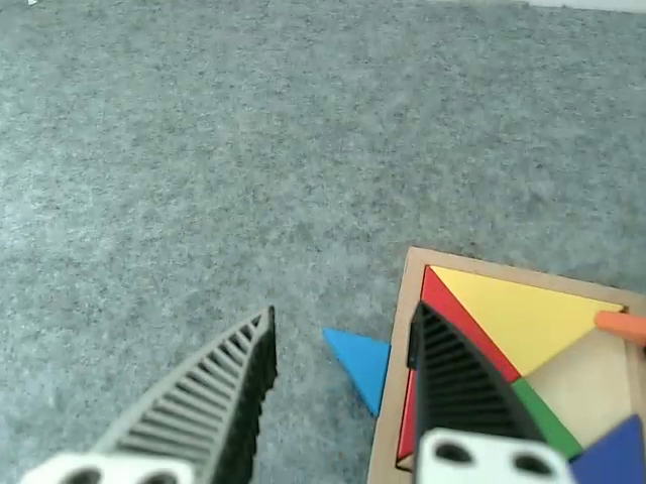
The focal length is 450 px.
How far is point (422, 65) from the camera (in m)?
0.346
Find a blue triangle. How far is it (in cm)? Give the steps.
Position in the image: (364, 364)
Endpoints: (348, 373), (389, 348)
Size in pixels = sqrt((389 - 348)**2 + (373 - 348)**2) = 48 px
Physical size ~ 2.3 cm
Depth = focal length * physical size / size in pixels = 450 * 2.3 / 48 = 21.6 cm
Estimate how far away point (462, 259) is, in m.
0.241
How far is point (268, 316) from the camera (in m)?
0.121
